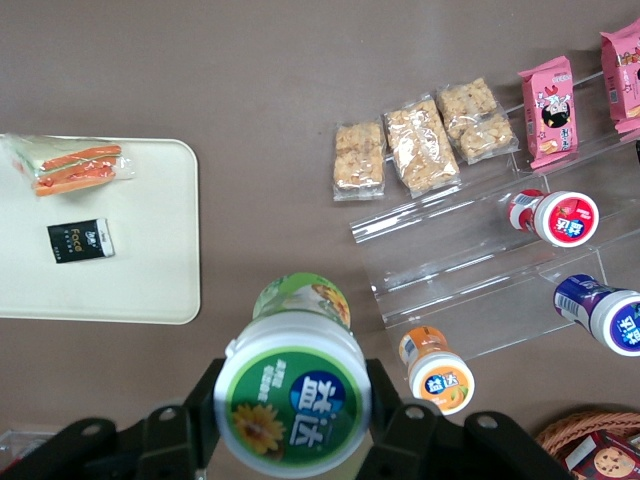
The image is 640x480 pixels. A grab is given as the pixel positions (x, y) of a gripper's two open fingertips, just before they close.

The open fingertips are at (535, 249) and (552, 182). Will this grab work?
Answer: Yes

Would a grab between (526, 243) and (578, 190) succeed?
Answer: Yes

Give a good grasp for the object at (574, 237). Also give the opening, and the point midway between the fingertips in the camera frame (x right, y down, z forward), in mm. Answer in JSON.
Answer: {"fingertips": [[551, 174], [571, 252]], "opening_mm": 88, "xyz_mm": [249, -28, 401]}

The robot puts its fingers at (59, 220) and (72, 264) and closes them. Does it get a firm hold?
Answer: Yes

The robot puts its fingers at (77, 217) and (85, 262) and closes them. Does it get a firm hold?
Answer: Yes

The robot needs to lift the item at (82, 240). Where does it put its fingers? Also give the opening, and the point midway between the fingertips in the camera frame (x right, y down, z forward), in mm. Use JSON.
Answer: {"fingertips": [[80, 214], [92, 264]], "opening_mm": 75, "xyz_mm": [-344, -2, 553]}

